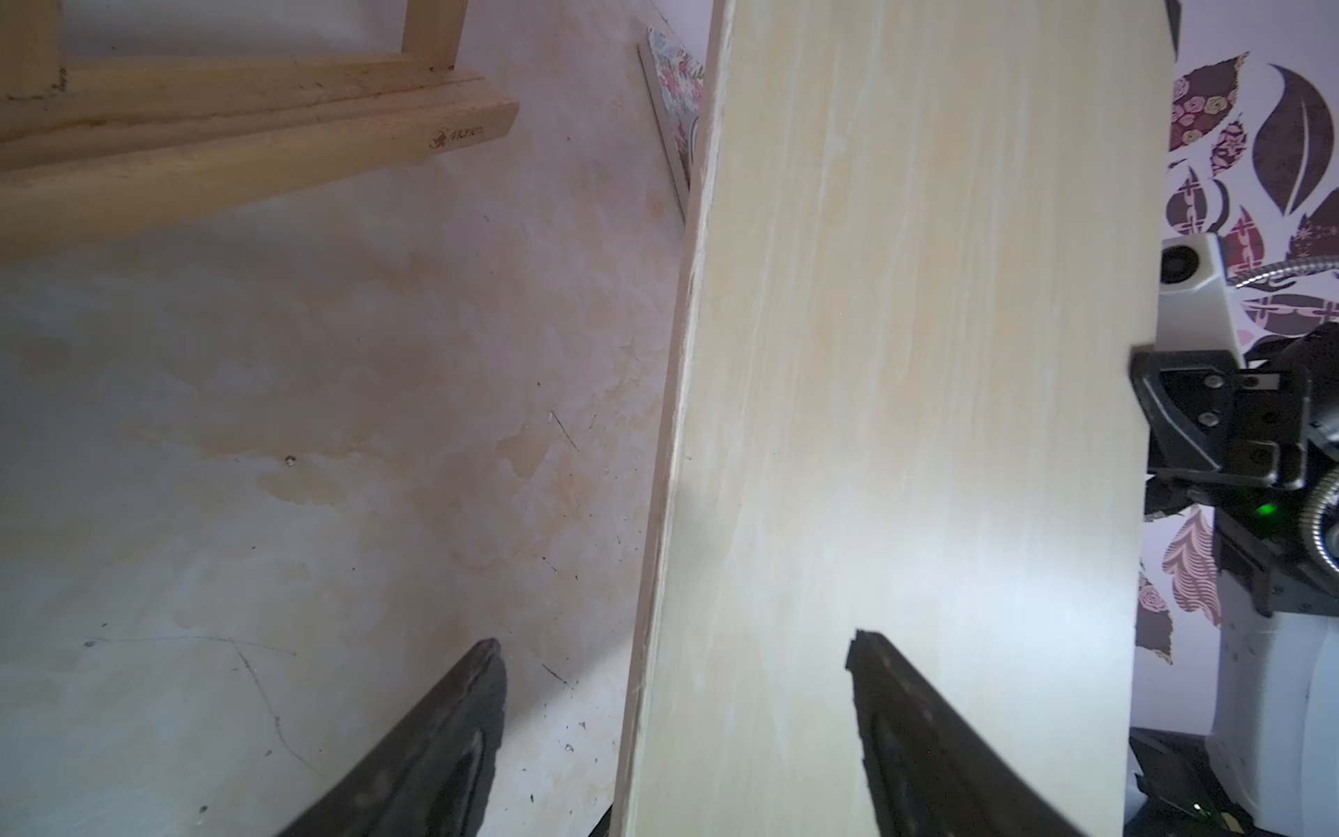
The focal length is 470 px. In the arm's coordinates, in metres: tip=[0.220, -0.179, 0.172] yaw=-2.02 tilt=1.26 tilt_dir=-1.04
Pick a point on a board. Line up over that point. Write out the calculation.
Board: pixel (899, 460)
Spot straight below the gripper: (283, 657)
Offset right in the picture ≈ 0.074 m
Offset up in the picture ≈ 0.056 m
Picture right, in the arm's axes = (cos(yaw), sin(yaw)) = (cos(-2.02), sin(-2.02)) = (-0.434, -0.901)
Picture up, in the arm's axes = (-sin(yaw), cos(yaw)) = (0.901, -0.434)
Move = offset right * picture right + offset up * picture up = 0.074 * (-0.434, -0.901) + 0.056 * (0.901, -0.434) = (0.018, -0.091) m
Goal = tip + move = (0.220, -0.179) + (0.018, -0.091) = (0.238, -0.270) m
Distance to move = sqrt(0.018^2 + (-0.091)^2) = 0.093 m
Lined up before moving (within 0.02 m)? 0.093 >= 0.02, so no
